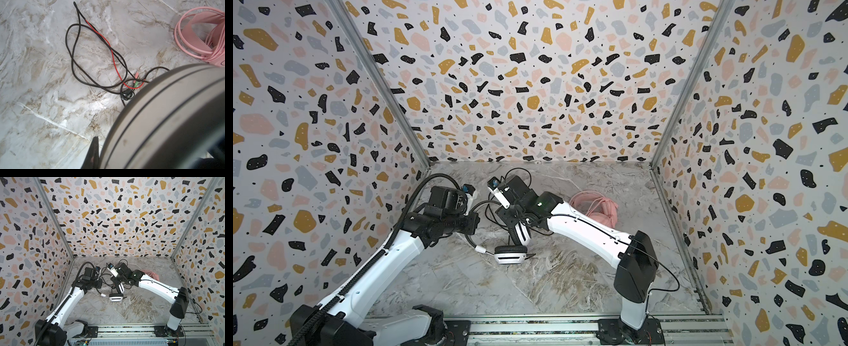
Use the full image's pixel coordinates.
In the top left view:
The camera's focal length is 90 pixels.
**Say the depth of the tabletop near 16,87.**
239 millimetres

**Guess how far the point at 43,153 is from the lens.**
218 millimetres

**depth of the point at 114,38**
326 millimetres

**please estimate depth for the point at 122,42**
327 millimetres

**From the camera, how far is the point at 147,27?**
358 millimetres

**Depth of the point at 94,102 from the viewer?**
268 millimetres

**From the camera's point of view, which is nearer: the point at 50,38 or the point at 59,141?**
the point at 59,141

